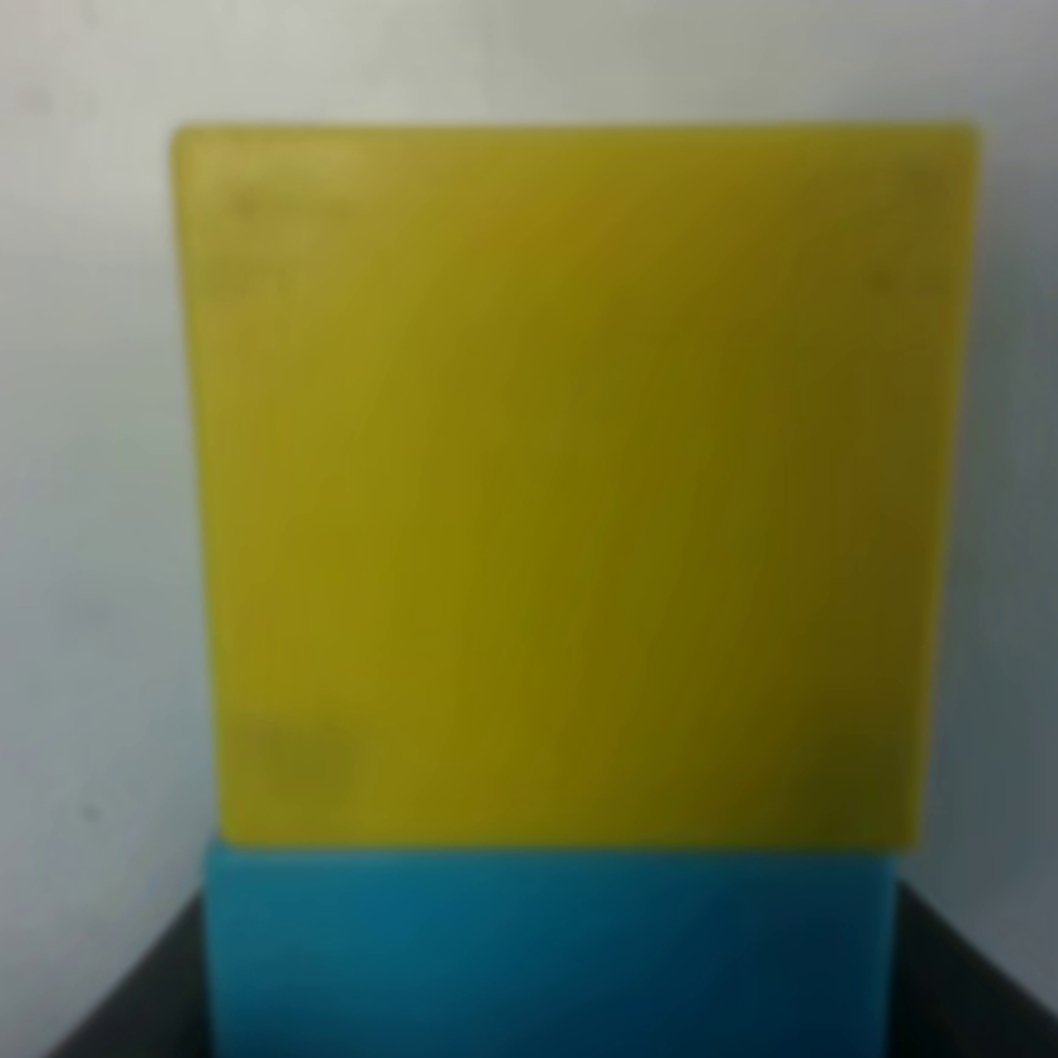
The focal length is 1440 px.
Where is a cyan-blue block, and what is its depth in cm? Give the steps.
Pixel: (412, 997)
Endpoints: (215, 993), (885, 993)
Apparent size = 885 − 215 = 670 px
Physical size ≈ 4.3 cm
Distance = focal length × physical size / apparent size = 1440 × 4.3 / 670 = 9.2 cm
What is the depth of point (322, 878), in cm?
9.0
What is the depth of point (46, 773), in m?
0.125
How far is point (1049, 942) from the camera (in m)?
0.105
